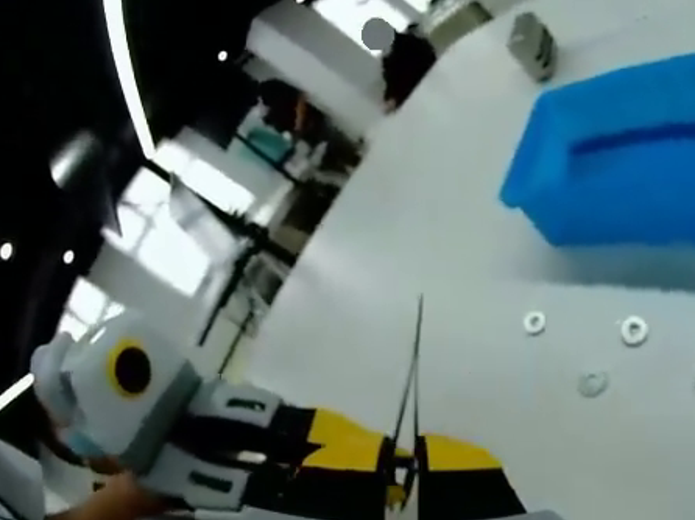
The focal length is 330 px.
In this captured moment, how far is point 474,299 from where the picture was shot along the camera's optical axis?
237 millimetres

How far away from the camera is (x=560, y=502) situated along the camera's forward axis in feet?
0.33

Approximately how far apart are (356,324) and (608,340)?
0.27m

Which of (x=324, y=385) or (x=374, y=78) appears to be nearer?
(x=324, y=385)

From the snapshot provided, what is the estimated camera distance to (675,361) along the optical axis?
0.293 feet

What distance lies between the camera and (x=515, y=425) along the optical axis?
0.490 ft

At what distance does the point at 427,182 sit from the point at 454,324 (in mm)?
244

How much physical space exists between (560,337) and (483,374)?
0.06m

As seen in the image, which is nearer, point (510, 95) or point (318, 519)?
point (318, 519)

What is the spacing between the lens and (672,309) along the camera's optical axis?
0.336ft

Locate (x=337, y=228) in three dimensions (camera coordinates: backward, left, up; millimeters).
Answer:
(-654, 21, 63)

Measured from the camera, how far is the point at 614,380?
114 mm

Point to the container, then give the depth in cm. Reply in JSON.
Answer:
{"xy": [645, 156], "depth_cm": 15.1}

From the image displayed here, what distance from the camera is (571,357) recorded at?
0.472 feet

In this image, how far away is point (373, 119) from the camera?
3.63 metres

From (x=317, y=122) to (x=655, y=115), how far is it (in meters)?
2.34

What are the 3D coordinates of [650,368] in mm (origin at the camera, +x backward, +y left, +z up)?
(-100, -140, -51)

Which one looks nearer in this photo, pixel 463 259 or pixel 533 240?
pixel 533 240
